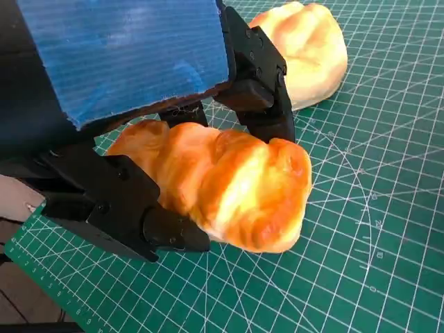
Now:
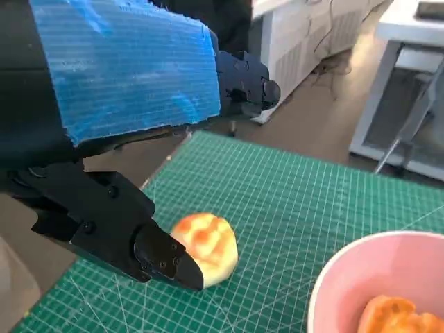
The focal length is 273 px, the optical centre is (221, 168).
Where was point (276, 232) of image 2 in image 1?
[409, 34]
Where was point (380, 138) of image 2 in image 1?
out of view
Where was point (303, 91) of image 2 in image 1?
out of view
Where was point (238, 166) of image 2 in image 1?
out of view
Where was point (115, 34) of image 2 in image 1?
moved
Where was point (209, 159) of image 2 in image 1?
out of view
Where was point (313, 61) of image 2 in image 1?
out of view
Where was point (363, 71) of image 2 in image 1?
out of view
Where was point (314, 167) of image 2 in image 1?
out of view
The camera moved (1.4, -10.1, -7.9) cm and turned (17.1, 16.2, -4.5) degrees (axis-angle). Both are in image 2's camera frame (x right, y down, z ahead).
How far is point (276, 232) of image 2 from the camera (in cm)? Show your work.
Match in image 1: (409, 34)
Lens distortion: small
With the camera's turn undone = (409, 34) rotated by (-17.1, -16.2, 4.5) degrees = (307, 144)
Disparity in y = 144 − 232 = -88 px
Pixels from centre = 144 − 168 = -24 px
Depth = (focal length × move down − pixels from centre × move ahead) / disparity = (273 × (-10.1) − (-24) × (-7.9)) / (-88) = (-2757.3 − 189.6) / (-88) = -2946.9 / (-88) = 33.5 cm
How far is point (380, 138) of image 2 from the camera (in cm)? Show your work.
Match in image 1: out of view, so can't triangulate
Depth by eye ≈ 123.8 cm
